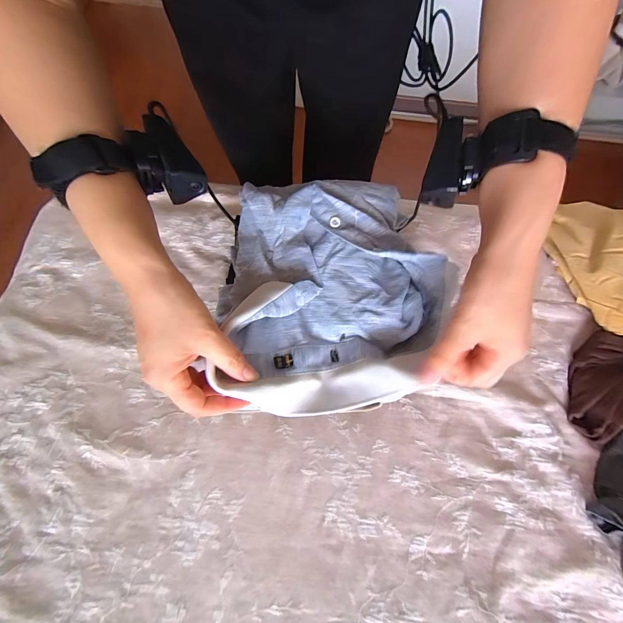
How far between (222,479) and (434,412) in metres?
0.27

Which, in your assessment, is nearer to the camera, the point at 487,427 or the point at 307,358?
the point at 307,358

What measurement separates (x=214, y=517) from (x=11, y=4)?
0.46m

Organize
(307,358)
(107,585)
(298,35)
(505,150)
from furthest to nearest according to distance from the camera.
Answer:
1. (298,35)
2. (107,585)
3. (307,358)
4. (505,150)

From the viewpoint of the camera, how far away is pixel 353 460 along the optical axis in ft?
1.20

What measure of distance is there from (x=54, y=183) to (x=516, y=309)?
324 millimetres

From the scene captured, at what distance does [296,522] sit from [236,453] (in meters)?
0.10

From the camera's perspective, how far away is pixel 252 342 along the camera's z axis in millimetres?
288

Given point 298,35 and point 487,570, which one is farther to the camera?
point 298,35

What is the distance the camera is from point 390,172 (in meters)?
0.93

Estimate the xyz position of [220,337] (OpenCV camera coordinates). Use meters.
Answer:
(-0.069, 0.020, 0.234)

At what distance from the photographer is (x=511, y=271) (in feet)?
0.70

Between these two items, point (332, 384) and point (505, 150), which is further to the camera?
point (332, 384)

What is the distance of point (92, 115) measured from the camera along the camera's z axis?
0.735ft

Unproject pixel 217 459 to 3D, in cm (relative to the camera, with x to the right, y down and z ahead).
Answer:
(-10.9, 17.2, 35.8)

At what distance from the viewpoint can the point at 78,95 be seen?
0.731 feet

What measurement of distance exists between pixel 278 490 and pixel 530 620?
0.944ft

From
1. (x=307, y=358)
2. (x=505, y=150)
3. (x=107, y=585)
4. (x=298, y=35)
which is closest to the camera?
(x=505, y=150)

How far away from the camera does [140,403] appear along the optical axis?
0.39 meters

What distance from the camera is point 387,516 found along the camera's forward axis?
13.56 inches

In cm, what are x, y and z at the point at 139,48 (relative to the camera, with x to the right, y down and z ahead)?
(-22.6, -34.6, 40.4)

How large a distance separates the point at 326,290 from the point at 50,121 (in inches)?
9.38

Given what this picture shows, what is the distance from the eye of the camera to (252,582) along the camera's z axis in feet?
1.06
